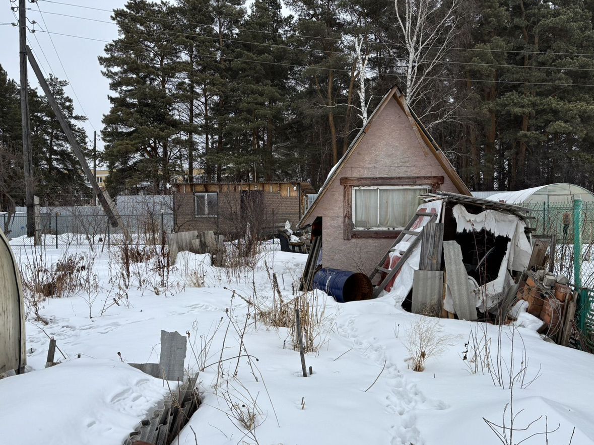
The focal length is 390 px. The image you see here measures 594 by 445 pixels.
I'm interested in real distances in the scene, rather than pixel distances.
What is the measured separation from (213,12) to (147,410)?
3075cm

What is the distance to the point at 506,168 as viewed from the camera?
1195 inches

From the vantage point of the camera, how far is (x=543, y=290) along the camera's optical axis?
219 inches

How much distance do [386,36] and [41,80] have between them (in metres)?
18.3

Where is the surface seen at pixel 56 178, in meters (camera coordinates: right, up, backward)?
(-22.09, 4.00, -35.59)

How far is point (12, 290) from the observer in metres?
3.62

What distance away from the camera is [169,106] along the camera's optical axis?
28.1 metres

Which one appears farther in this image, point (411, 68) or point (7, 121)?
point (7, 121)

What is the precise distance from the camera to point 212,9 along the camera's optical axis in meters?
28.0

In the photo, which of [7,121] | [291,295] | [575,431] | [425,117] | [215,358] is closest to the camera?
[575,431]

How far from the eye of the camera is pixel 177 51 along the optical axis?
28.0 meters

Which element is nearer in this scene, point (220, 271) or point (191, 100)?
point (220, 271)

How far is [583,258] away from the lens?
6.45 metres

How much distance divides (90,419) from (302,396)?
1.57 m

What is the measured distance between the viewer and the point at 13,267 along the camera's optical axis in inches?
144

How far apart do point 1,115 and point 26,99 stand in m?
22.9

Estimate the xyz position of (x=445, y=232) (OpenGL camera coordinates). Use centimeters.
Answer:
(299, -21, -776)

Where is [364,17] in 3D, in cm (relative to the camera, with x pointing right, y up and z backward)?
(413, 1250, -2365)

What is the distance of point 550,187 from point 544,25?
12815mm

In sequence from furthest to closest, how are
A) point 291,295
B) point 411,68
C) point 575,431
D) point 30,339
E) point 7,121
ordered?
point 7,121
point 411,68
point 291,295
point 30,339
point 575,431

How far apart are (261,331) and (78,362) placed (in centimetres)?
240

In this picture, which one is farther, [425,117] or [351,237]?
[425,117]

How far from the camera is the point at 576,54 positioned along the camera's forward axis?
23887 mm
